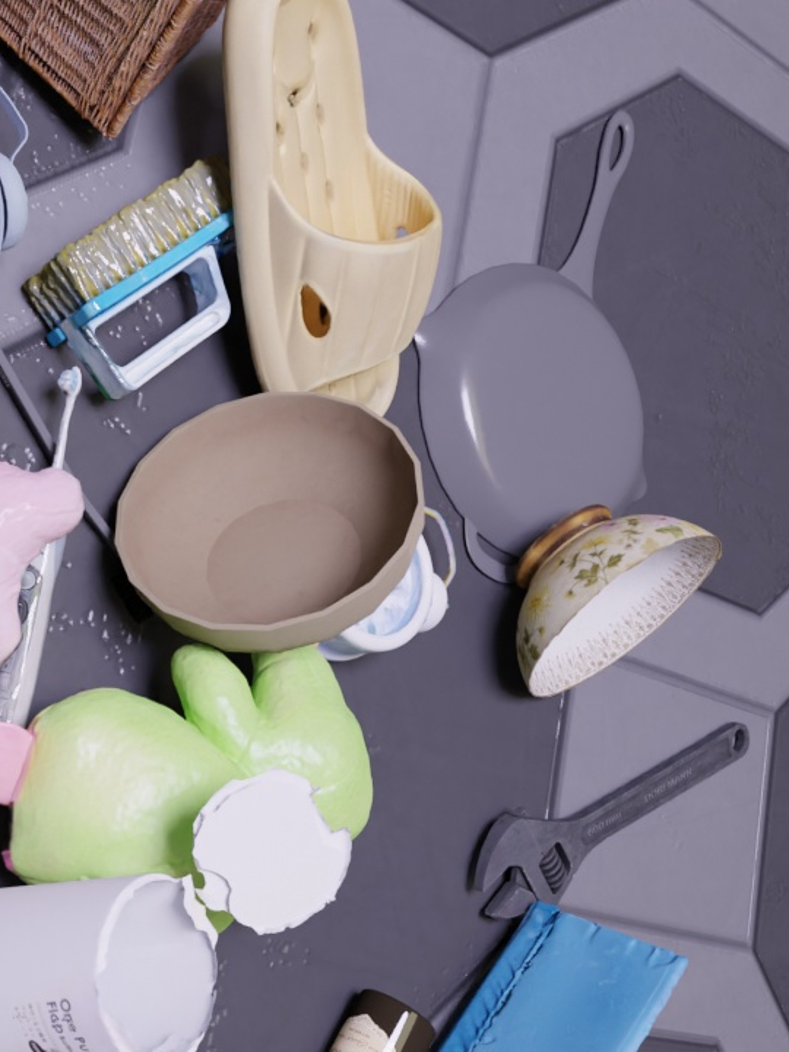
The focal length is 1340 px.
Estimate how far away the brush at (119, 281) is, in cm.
68.2
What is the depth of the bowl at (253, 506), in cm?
66.6
